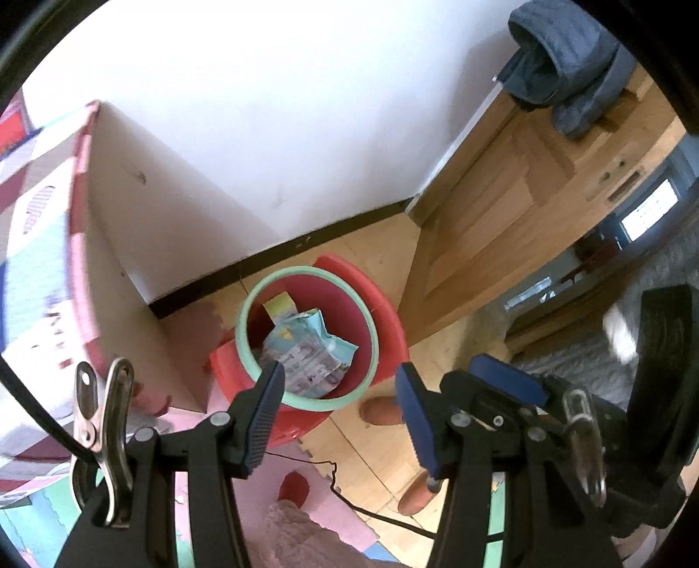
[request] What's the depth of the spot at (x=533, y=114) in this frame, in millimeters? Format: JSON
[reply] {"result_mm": 534}
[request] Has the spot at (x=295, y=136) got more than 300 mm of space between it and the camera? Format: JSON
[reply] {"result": true}
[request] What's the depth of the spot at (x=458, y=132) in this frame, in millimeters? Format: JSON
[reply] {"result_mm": 895}
